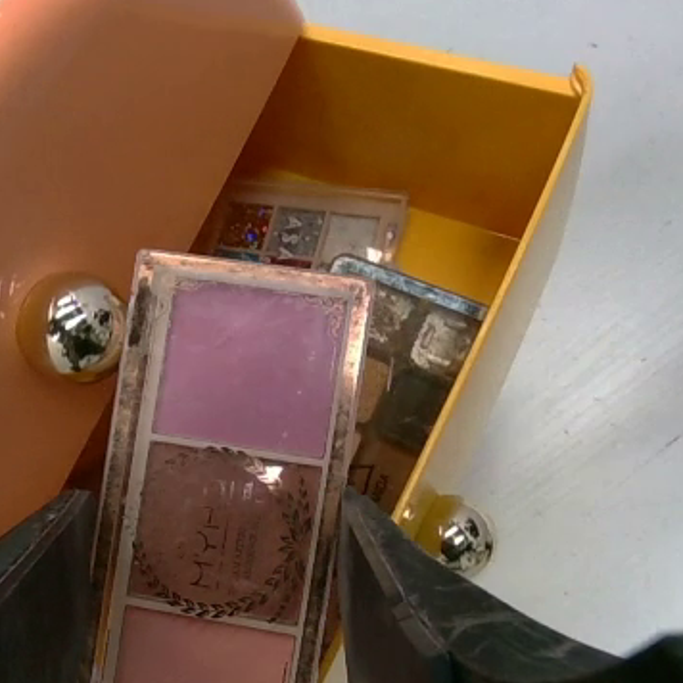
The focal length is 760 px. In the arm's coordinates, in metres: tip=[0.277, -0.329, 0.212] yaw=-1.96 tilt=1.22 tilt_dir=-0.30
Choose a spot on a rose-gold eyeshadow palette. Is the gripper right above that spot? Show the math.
Rose-gold eyeshadow palette: at (233, 419)
Where the gripper would land: (215, 510)
Offset right in the picture: about 0.007 m
Offset up in the picture: about 0.016 m
Picture right, in the arm's axes = (cos(yaw), sin(yaw)) = (cos(-1.96), sin(-1.96)) = (-0.379, -0.925)
Picture up, in the arm's axes = (-sin(yaw), cos(yaw)) = (0.925, -0.379)
Move = offset right * picture right + offset up * picture up = 0.007 * (-0.379, -0.925) + 0.016 * (0.925, -0.379) = (0.012, -0.013) m
Goal = tip + move = (0.277, -0.329) + (0.012, -0.013) = (0.289, -0.342) m
Length of the move = sqrt(0.012^2 + (-0.013)^2) = 0.018 m
Lined up (within 0.02 m)? 0.018 < 0.02, so yes
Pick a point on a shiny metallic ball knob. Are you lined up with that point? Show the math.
Shiny metallic ball knob: at (71, 321)
Where the gripper would land: (215, 510)
Offset right in the picture: about -0.023 m
Offset up in the picture: about 0.034 m
Picture right, in the arm's axes = (cos(yaw), sin(yaw)) = (cos(-1.96), sin(-1.96)) = (-0.379, -0.925)
Picture up, in the arm's axes = (-sin(yaw), cos(yaw)) = (0.925, -0.379)
Move = offset right * picture right + offset up * picture up = -0.023 * (-0.379, -0.925) + 0.034 * (0.925, -0.379) = (0.040, 0.008) m
Goal = tip + move = (0.277, -0.329) + (0.040, 0.008) = (0.317, -0.321) m
Length of the move = sqrt(0.040^2 + 0.008^2) = 0.041 m
Lined up (within 0.02 m)? 0.041 >= 0.02, so no
